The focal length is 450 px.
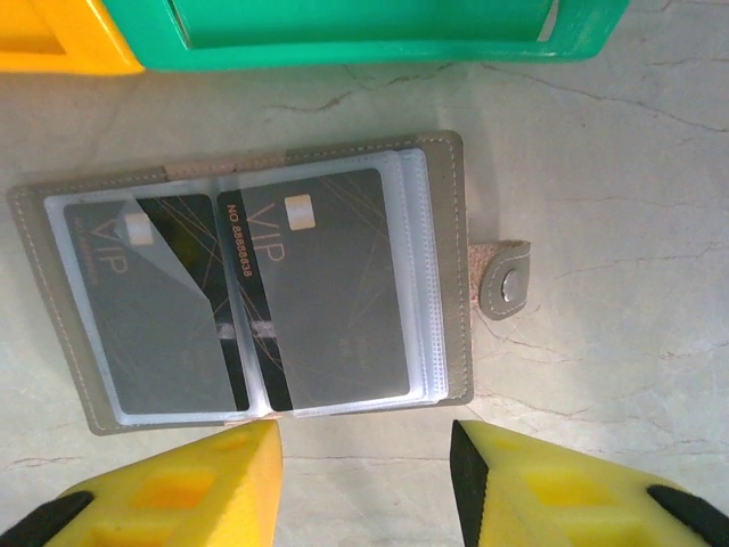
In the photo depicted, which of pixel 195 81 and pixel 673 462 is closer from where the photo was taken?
pixel 195 81

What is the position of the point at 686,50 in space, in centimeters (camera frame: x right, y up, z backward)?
(10.3, 7.0, -13.9)

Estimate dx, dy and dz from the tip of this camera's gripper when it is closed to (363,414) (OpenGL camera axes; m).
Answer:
(0.000, -0.022, -0.091)

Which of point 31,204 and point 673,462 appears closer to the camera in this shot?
point 31,204

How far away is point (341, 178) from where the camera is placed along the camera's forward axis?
145 mm

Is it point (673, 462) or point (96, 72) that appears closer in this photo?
point (96, 72)

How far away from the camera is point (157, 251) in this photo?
0.513 ft

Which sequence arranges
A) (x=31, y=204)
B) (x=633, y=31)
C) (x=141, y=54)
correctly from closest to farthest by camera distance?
1. (x=141, y=54)
2. (x=633, y=31)
3. (x=31, y=204)

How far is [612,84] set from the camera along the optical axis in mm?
143

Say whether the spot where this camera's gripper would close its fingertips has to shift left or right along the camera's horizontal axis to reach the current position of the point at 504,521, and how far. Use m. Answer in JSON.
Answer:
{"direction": "right", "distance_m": 0.019}

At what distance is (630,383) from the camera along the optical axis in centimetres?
17.5

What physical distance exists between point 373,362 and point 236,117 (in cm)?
9.9

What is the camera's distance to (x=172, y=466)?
0.233ft

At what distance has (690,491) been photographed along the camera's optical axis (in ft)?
0.621

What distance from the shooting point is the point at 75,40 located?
112 millimetres

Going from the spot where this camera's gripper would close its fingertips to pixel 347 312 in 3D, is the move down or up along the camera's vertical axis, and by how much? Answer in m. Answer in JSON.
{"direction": "up", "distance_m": 0.022}

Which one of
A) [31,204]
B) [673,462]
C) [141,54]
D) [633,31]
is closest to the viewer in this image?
[141,54]

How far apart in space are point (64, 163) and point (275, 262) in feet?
0.277

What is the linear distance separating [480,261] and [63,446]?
195mm

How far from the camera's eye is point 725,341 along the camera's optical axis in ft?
0.552

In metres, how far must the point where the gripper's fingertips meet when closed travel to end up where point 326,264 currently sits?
0.073

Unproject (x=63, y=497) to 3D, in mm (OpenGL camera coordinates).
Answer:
(-42, -32, -63)

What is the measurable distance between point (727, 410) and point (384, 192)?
16.3 cm

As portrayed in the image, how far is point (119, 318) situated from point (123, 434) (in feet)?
0.200

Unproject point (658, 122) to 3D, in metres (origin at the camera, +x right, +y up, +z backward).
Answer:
(0.099, 0.050, -0.146)

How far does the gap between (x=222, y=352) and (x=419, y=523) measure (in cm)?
11.9

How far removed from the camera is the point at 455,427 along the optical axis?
0.298 feet
